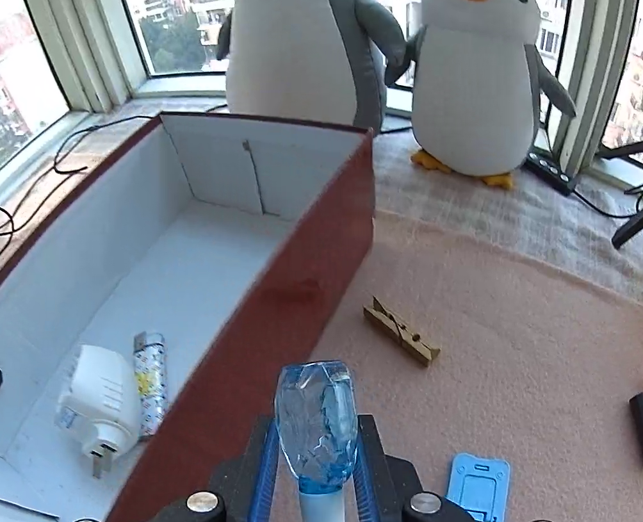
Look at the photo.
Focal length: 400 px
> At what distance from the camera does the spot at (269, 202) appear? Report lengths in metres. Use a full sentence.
From the viewpoint of this photo, the spot at (269, 202) is 0.336 metres away.
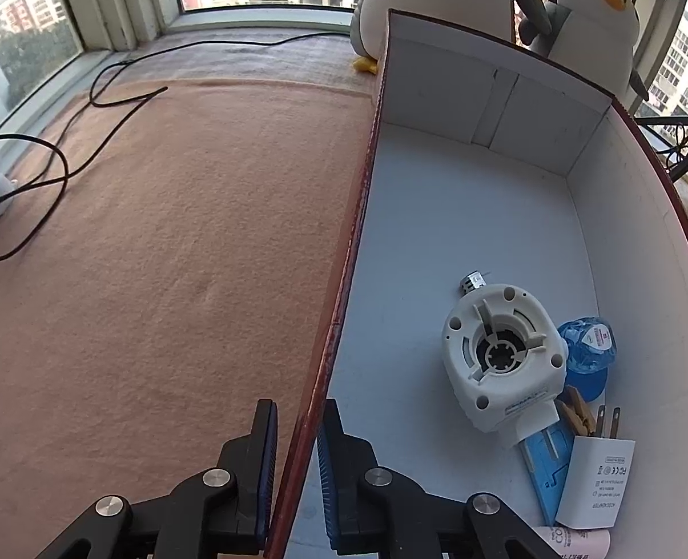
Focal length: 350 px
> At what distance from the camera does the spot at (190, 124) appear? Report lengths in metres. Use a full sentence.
From the viewpoint of this photo, the spot at (190, 124) is 0.262 metres away.
